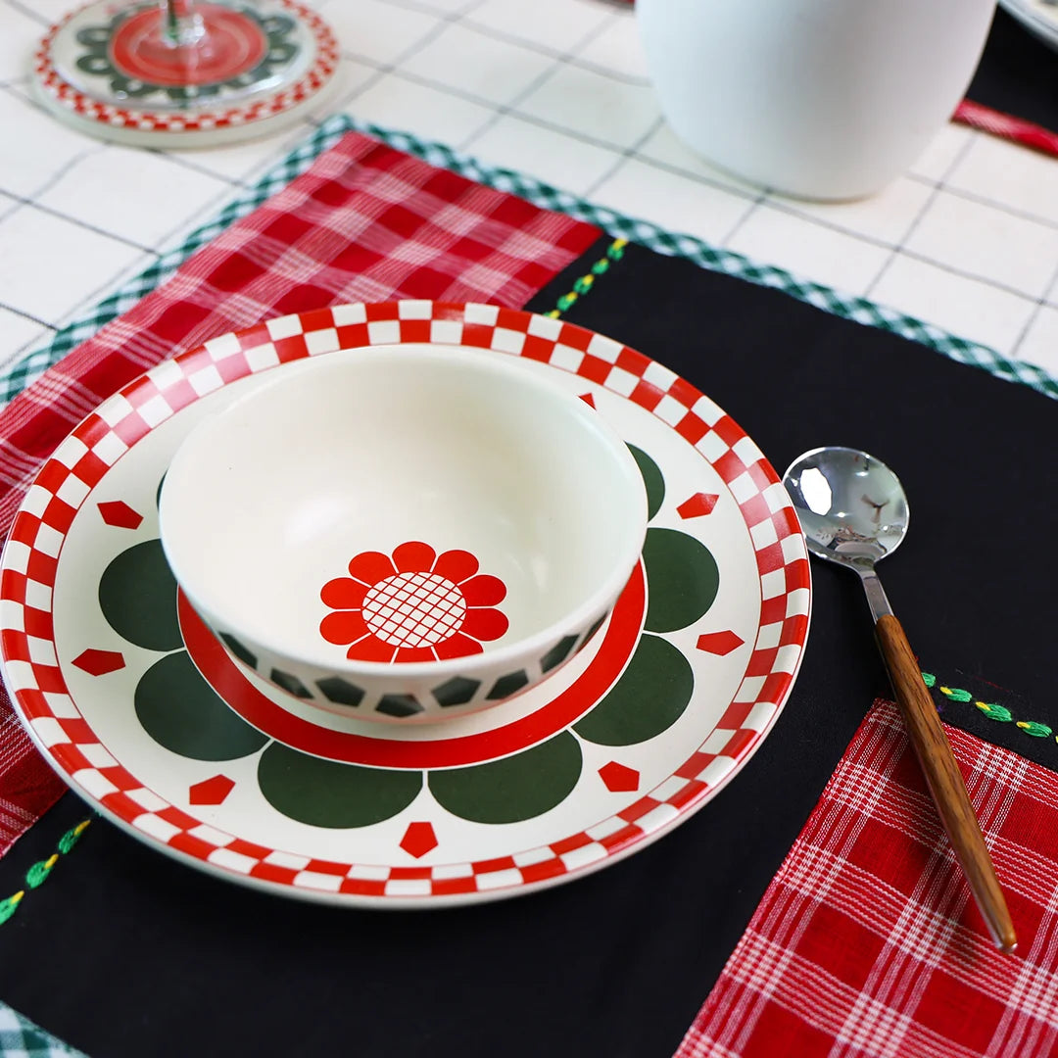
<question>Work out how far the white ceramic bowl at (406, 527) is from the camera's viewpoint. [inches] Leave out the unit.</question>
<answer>22.4</answer>
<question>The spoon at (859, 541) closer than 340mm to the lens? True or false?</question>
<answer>False</answer>
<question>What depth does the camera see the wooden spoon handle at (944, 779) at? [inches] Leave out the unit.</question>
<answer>20.3</answer>
